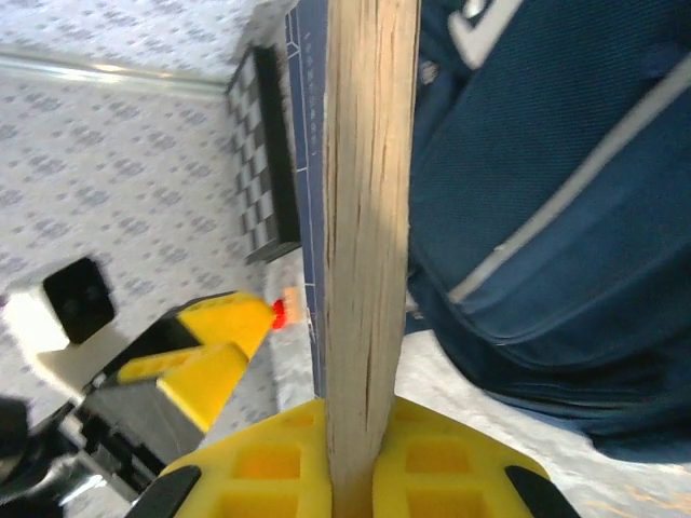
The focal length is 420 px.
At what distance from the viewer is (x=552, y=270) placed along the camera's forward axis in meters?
0.247

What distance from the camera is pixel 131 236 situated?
790mm

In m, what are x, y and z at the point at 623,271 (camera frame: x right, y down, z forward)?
(0.140, 0.006, 0.211)

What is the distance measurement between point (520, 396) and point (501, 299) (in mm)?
63

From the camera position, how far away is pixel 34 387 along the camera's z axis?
2.235 ft

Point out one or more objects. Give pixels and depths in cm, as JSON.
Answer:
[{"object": "bag", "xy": [540, 194], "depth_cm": 24.8}]

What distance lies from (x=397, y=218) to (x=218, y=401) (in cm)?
17.2

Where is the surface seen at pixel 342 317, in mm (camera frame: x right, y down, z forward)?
(-1, 8, 61)

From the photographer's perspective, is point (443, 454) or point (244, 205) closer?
point (443, 454)

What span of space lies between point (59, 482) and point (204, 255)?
62.6cm

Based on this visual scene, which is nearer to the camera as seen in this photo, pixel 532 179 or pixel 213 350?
pixel 213 350

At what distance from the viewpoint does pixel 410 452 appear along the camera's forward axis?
7.0 cm

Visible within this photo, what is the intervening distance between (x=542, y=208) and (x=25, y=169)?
0.830 metres

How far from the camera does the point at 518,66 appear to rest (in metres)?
0.251

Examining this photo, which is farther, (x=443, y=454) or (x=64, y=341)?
(x=64, y=341)

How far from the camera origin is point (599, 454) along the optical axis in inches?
11.54

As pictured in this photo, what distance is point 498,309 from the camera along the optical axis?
28.4 centimetres

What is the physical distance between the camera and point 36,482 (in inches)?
10.11
